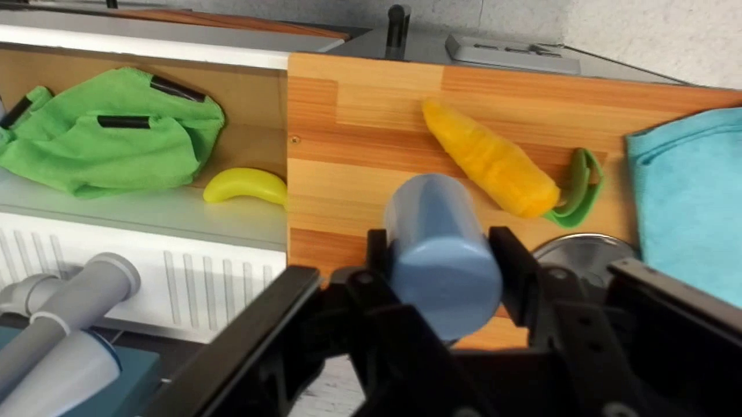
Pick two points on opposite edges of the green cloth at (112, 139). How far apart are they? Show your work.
Physical span ≈ 11.7 cm
Opposite edges: (105, 71), (118, 194)
Apparent span = √((118 - 105)² + (194 - 71)²) = 124 px
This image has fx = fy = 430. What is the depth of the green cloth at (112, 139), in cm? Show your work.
Distance = focal length · physical span / apparent span = 430 · 11.7 / 124 = 40.6 cm
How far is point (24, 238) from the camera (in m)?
0.399
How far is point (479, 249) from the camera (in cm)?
14.6
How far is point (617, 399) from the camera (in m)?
0.071
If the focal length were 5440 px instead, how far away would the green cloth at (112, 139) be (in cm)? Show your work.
Distance = focal length · physical span / apparent span = 5440 · 11.7 / 124 = 513.3 cm
